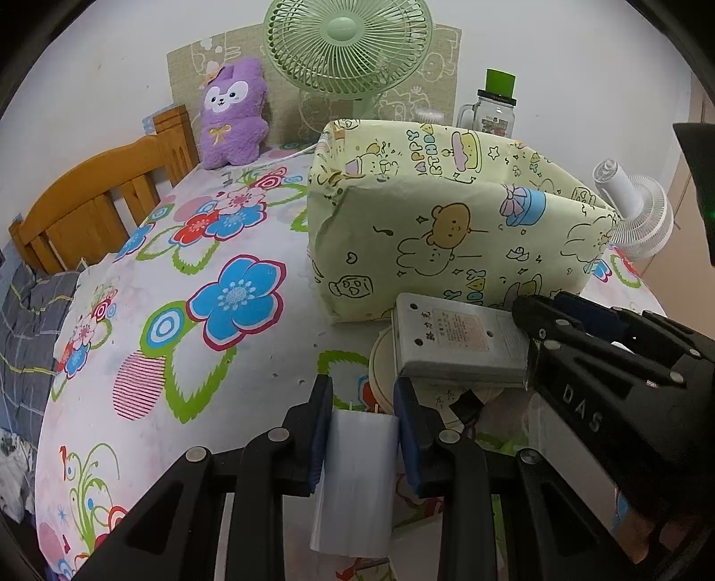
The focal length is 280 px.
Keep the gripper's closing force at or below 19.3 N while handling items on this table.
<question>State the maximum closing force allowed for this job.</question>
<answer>The maximum closing force allowed is 19.3 N.</answer>
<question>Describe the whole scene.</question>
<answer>A black gripper reaches over a table covered with a colorful floral cloth, holding a white object. A box wrapped in cartoon-patterned paper stands on the table, with a green fan behind it and a purple plush toy to the left. A wooden headboard or chair back is visible at the left side.</answer>
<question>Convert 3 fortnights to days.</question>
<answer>42 days</answer>
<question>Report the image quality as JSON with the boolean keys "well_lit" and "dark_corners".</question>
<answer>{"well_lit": true, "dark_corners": true}</answer>
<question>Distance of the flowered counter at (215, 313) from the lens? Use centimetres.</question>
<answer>It's 18.7 centimetres away.</answer>
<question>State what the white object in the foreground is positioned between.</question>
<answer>The white object is between the two black gripper fingers.</answer>
